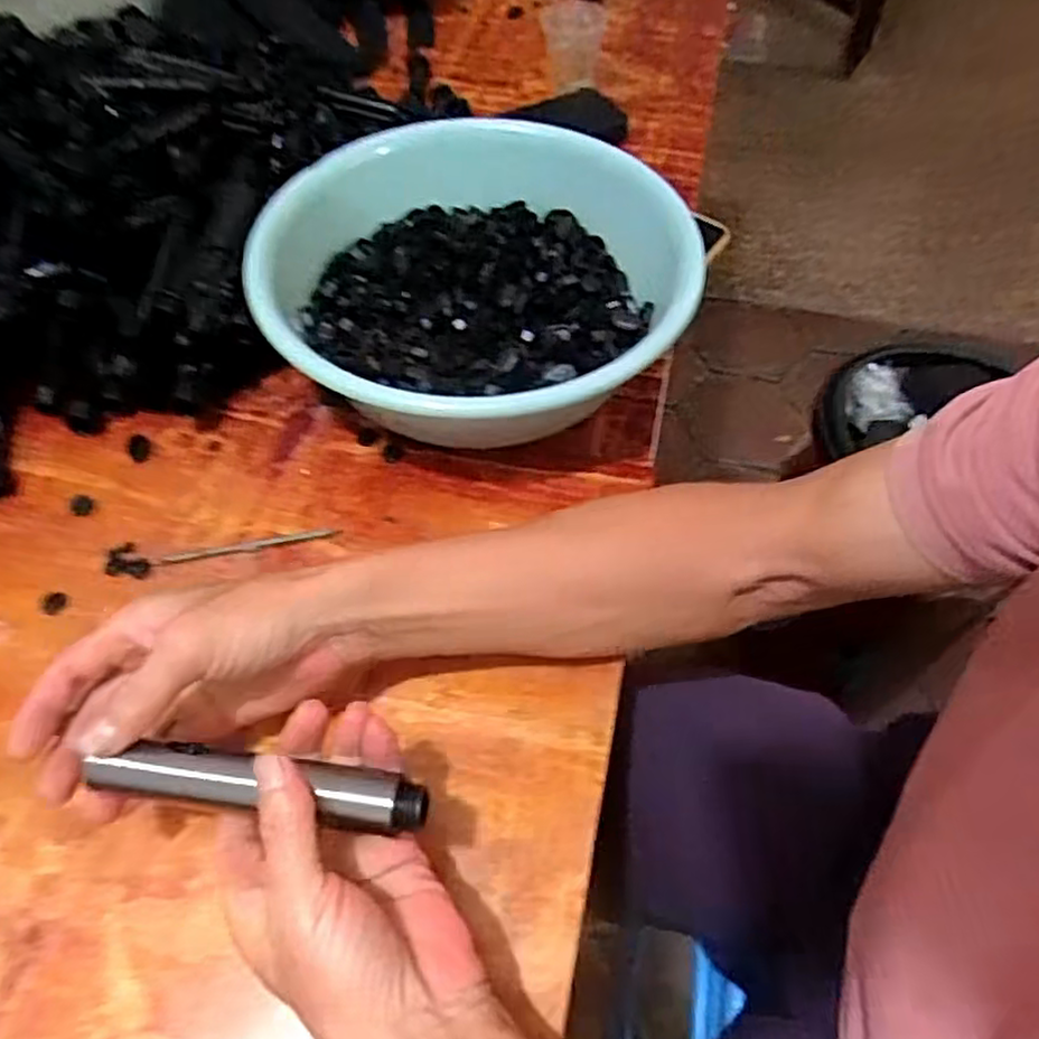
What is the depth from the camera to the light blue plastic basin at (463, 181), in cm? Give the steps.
Edge pixels: (241, 282), (705, 282)
Actual span across the view ~ 33.7 cm
Span in the image = 705 - 241 = 464 px
Focal length ~ 750 px
Distance = focal length * actual span / span in the image = 750 * 33.7 / 464 = 54.5 cm
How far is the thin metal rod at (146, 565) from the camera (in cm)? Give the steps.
Edge pixels: (106, 553), (333, 537)
Actual span across the view ~ 14.6 cm
Span in the image = sqrt((333 - 106)**2 + (553 - 537)**2) = 228 px
Distance = focal length * actual span / span in the image = 750 * 14.6 / 228 = 48.0 cm
